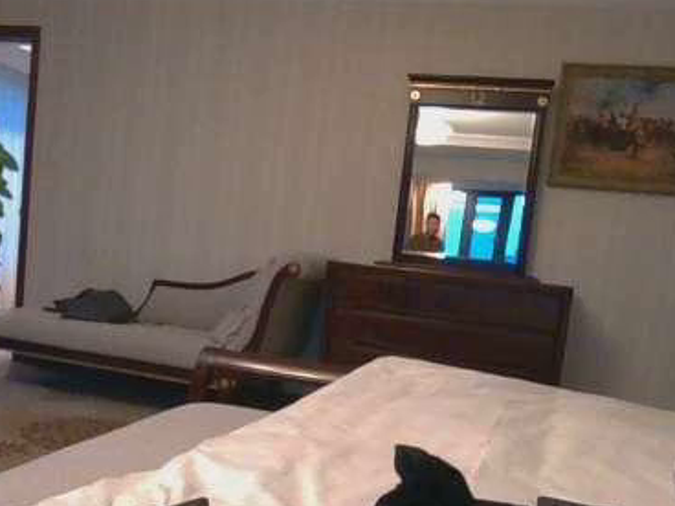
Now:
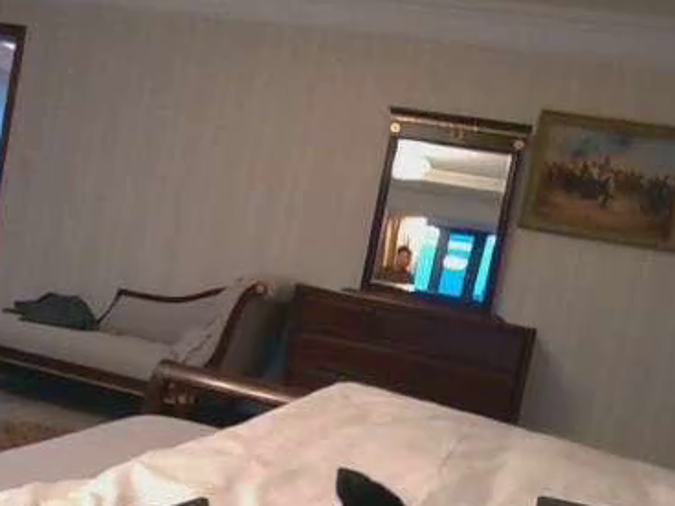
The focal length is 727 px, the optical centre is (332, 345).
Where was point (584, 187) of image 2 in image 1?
[612, 139]
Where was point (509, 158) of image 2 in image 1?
[533, 116]
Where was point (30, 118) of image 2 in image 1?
[52, 118]
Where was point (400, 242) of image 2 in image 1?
[428, 210]
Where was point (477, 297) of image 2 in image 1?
[510, 260]
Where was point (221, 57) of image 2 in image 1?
[234, 40]
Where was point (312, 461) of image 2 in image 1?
[365, 438]
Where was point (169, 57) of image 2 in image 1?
[183, 44]
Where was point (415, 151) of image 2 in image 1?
[436, 116]
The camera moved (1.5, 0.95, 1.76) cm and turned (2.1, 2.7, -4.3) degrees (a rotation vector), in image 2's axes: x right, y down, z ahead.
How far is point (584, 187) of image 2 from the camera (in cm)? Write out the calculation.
Match in image 1: (612, 139)
Lens distortion: small
Corrected for the turn = (612, 139) rotated by (-2.1, -2.7, 4.3) degrees = (584, 190)
Parallax in y = 190 - 187 = 3 px, too small to triangulate
Depth by eye ~ 363.7 cm
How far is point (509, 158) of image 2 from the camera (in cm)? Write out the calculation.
Match in image 1: (533, 116)
Lens distortion: small
Corrected for the turn = (533, 116) rotated by (-2.1, -2.7, 4.3) degrees = (510, 162)
Parallax in y = 162 - 158 = 4 px, too small to triangulate
Depth by eye ~ 369.1 cm
